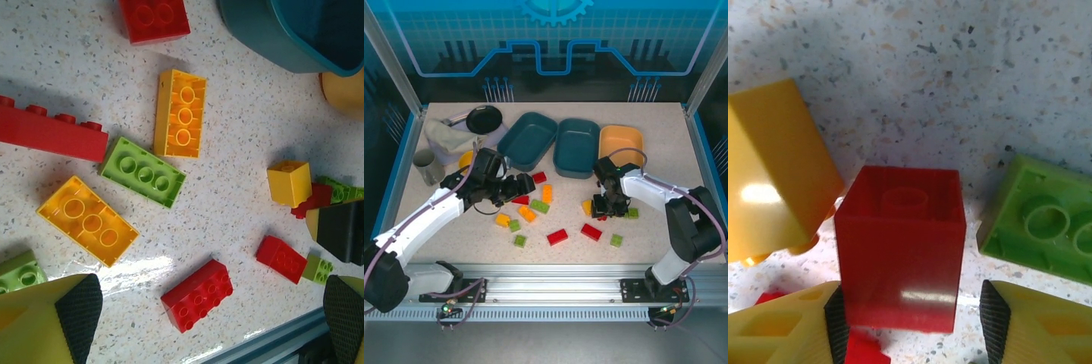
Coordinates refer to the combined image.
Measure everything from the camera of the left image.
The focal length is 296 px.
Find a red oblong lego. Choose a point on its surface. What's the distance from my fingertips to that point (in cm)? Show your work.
Where the fingertips would meet: at (212, 290), depth ~ 9.3 cm
Red oblong lego: at (197, 296), depth ~ 25.7 cm
Ahead = object depth - fingertip depth = 25.7 - 9.3 = 16.4 cm
Right of the fingertips ~ -1.1 cm
Down from the fingertips ~ 6.6 cm
Distance = sqrt(ahead**2 + right**2 + down**2) = sqrt(16.4**2 + (-1.1)**2 + 6.6**2) = 17.7 cm
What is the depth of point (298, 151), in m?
0.348
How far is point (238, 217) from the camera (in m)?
0.305
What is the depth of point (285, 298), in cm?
37.5
